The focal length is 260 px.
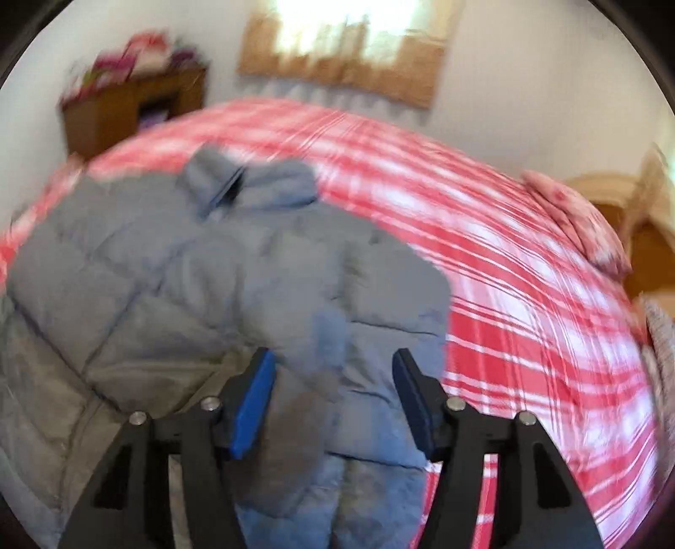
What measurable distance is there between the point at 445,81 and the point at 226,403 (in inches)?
81.42

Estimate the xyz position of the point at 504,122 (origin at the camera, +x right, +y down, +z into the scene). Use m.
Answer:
(1.313, -1.235, 1.305)

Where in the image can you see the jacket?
(169, 270)

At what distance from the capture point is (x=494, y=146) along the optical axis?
1.472 meters

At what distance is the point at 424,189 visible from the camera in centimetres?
44.2

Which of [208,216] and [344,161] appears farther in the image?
[344,161]

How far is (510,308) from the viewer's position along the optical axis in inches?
10.13

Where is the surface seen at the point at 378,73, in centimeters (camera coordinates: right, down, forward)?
(33.3, -145.6, 128.7)

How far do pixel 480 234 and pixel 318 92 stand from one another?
1.777m

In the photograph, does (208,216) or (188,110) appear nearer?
(208,216)

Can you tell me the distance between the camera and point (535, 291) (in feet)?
1.001

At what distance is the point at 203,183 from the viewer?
248mm

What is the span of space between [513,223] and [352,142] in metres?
0.434

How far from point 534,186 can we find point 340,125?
2.847ft

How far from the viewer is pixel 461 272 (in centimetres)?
28.2

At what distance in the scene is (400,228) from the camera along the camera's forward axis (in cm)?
31.7

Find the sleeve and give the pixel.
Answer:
(325,338)

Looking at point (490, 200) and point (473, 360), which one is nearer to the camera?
point (473, 360)

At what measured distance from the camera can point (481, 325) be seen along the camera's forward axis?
22.3 centimetres
